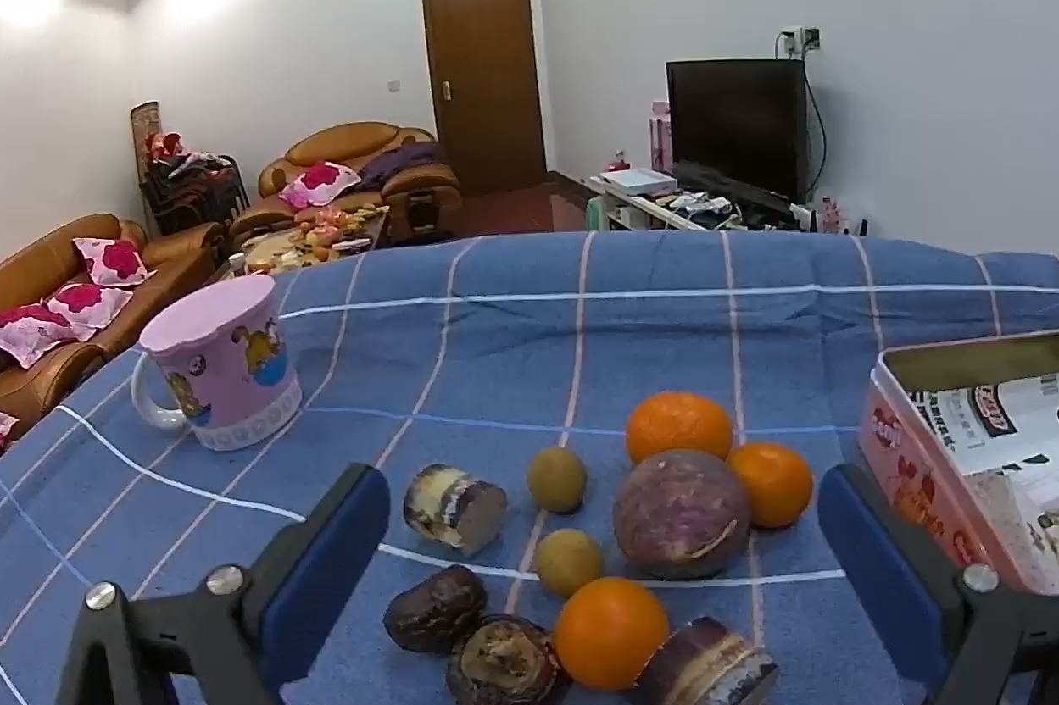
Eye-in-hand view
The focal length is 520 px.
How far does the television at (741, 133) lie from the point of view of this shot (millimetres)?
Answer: 1630 millimetres
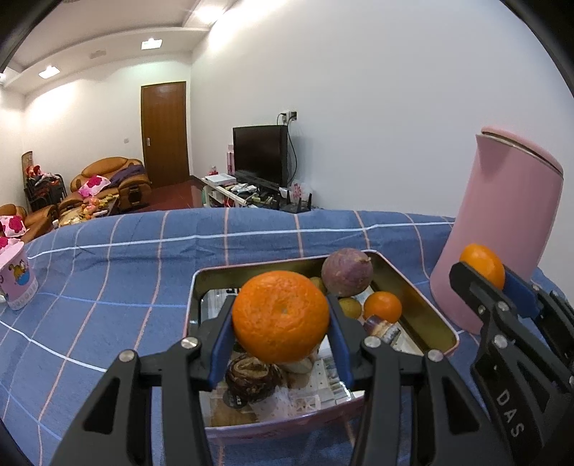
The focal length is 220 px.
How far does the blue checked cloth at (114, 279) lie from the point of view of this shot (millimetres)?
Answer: 231 millimetres
